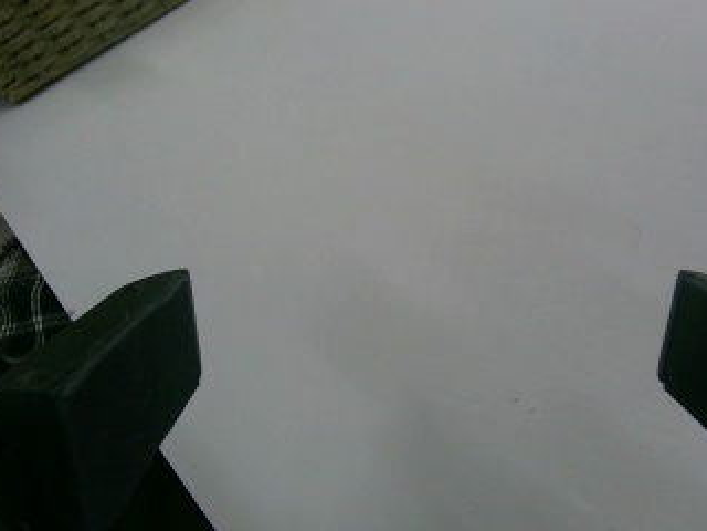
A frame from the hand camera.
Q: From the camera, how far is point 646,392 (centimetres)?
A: around 16.5 centimetres
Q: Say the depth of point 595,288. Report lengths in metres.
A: around 0.190 metres
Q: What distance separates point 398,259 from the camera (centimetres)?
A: around 22.1 centimetres
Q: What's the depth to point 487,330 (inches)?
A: around 7.6 inches
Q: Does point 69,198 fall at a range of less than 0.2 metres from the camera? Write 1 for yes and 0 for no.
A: 0
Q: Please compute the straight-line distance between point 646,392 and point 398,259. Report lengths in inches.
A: around 4.4 inches
